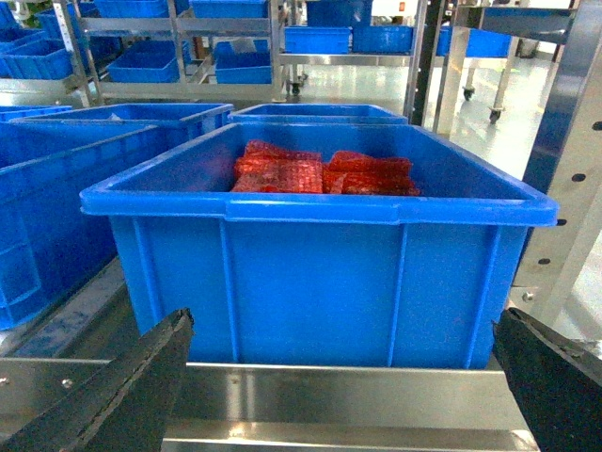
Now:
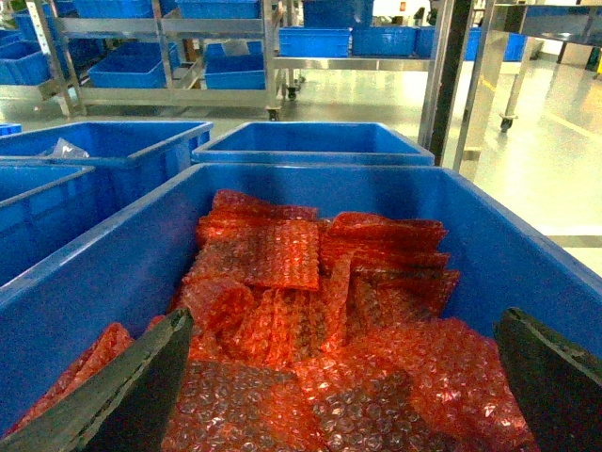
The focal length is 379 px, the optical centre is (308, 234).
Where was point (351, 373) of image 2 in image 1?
hidden
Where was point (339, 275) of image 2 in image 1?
[336, 187]
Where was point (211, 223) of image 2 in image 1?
[245, 162]
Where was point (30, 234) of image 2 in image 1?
[124, 163]
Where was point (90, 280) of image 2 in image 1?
[188, 167]
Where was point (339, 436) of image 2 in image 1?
hidden
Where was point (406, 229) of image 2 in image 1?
[383, 162]
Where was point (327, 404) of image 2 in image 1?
hidden
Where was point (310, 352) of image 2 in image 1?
hidden
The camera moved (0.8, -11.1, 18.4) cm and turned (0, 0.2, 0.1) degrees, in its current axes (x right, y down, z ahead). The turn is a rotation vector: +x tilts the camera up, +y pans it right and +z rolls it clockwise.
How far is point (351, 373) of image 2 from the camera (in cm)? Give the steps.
In image 1: hidden, so can't triangulate
Estimated depth: about 25.8 cm
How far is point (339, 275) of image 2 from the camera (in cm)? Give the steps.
In image 1: (336, 187)
Lens distortion: small
Without the rotation = (336, 187) rotated by (0, -0.2, -0.1) degrees = (335, 187)
Disparity in y = 187 - 275 = -88 px
Pixels from centre = 187 - 234 = -47 px
Depth = (focal length * move down - pixels from centre * move ahead) / disparity = (379 * (-11.1) - (-47) * 18.4) / (-88) = (-4206.9 - (-864.8)) / (-88) = -3342.1 / (-88) = 38.0 cm
